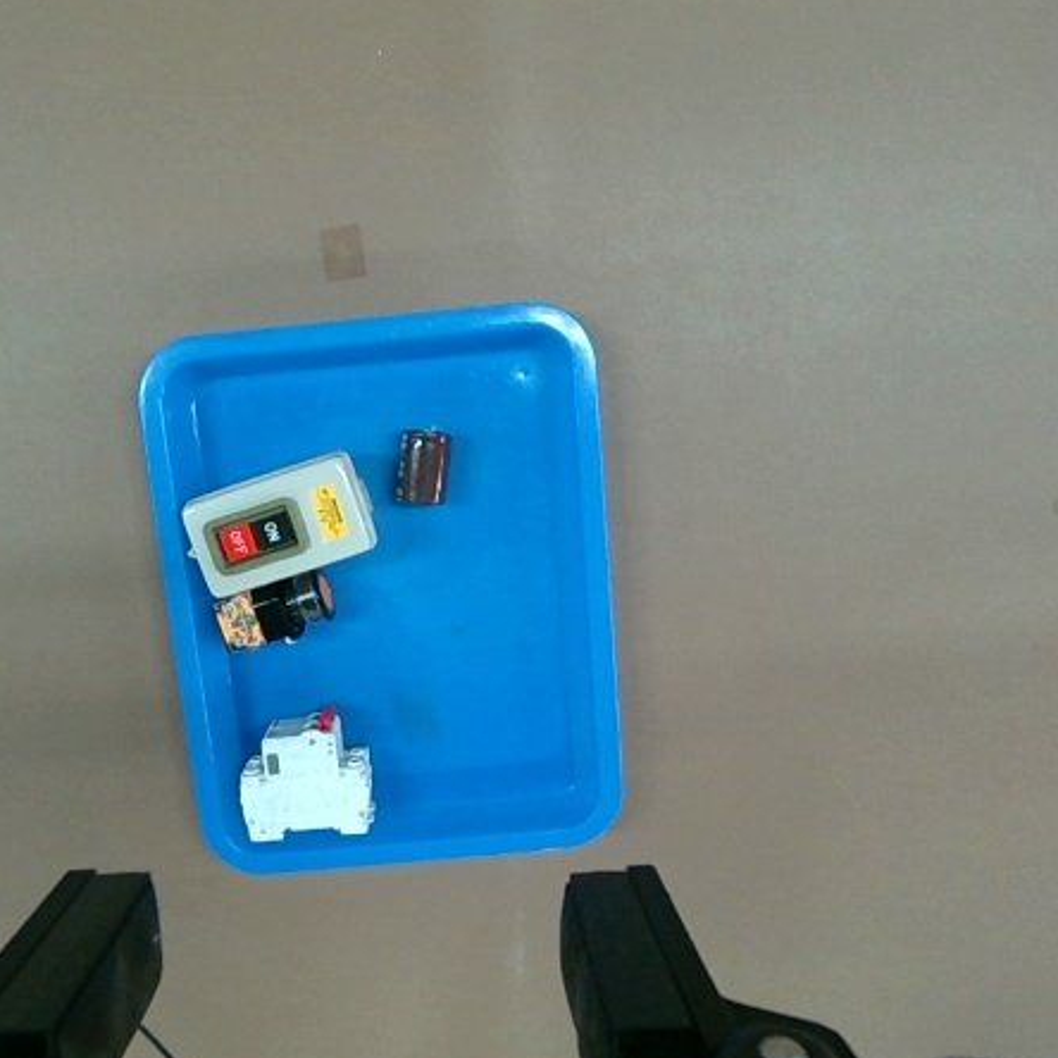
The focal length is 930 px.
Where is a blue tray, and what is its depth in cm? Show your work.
Pixel: (463, 661)
Opposite edges: (361, 319), (415, 858)
Size in pixels = sqrt((415 - 361)^2 + (858 - 319)^2) = 542 px
Physical size: about 32.9 cm
Depth = focal length * physical size / size in pixels = 930 * 32.9 / 542 = 56.5 cm
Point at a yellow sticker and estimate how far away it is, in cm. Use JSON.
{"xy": [330, 513], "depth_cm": 51.8}
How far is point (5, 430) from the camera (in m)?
0.563
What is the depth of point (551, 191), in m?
0.535
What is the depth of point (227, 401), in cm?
55.8
